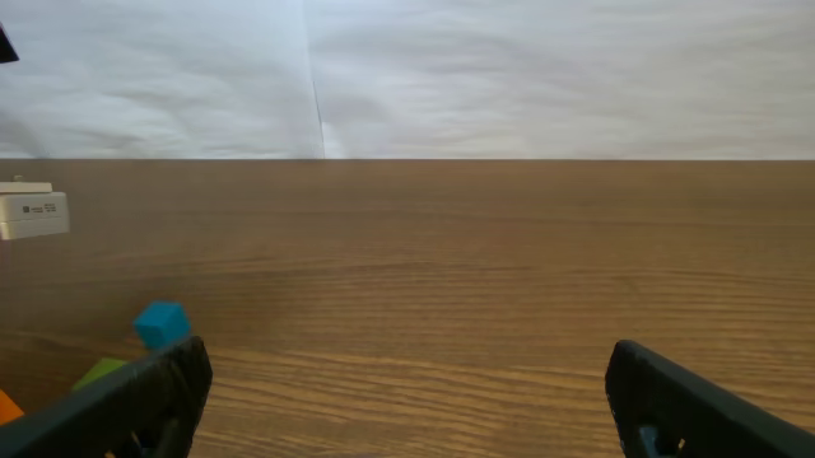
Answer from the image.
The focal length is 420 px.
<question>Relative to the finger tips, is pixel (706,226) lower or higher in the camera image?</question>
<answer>higher</answer>
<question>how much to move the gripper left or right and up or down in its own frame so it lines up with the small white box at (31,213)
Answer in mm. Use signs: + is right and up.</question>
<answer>[-204, -22]</answer>
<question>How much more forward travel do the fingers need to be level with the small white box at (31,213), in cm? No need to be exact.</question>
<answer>12</answer>
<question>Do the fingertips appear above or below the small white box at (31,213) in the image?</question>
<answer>below</answer>
